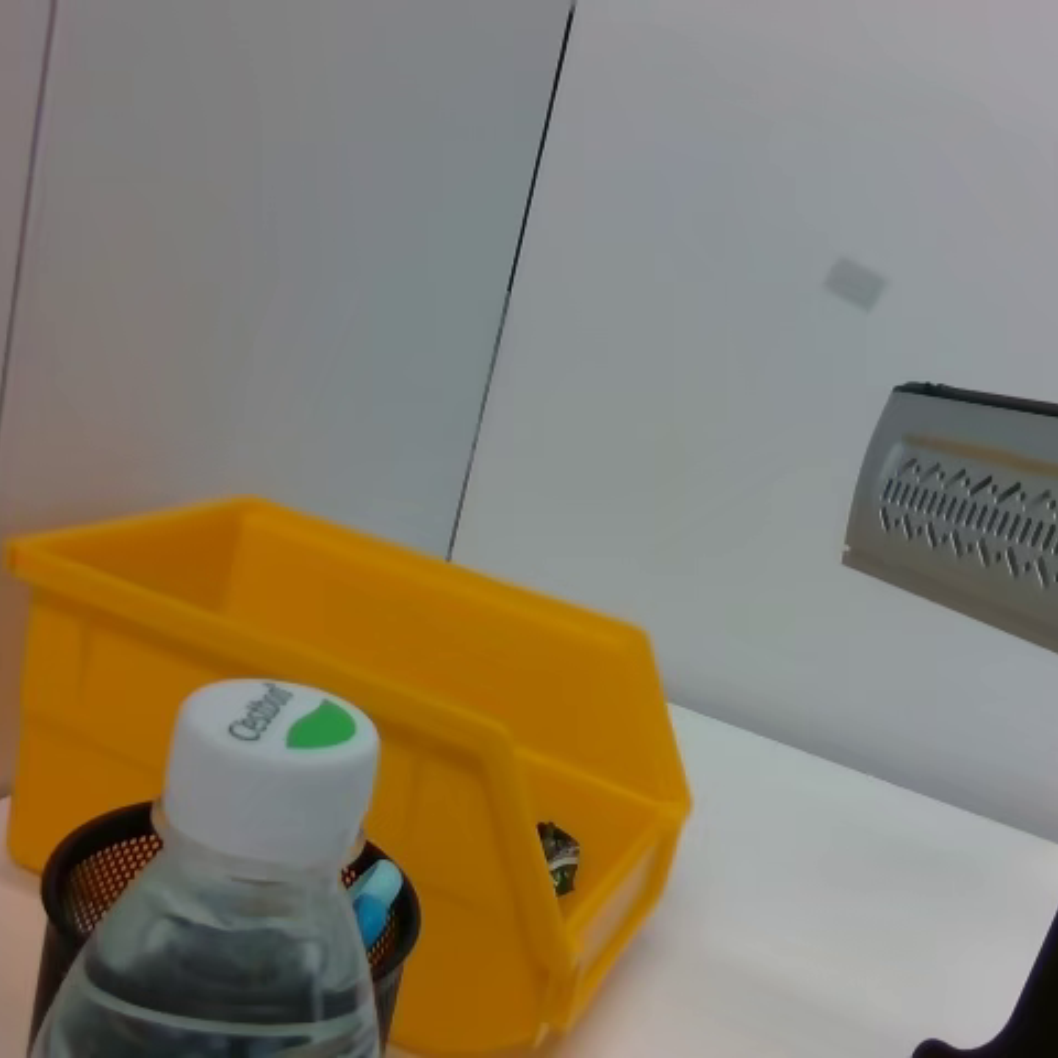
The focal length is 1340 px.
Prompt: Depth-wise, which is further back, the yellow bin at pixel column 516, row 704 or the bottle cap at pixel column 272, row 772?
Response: The yellow bin.

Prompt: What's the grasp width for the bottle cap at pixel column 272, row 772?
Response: Approximately 0.031 metres.

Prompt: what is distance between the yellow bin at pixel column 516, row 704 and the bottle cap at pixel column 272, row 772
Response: Approximately 0.335 metres.

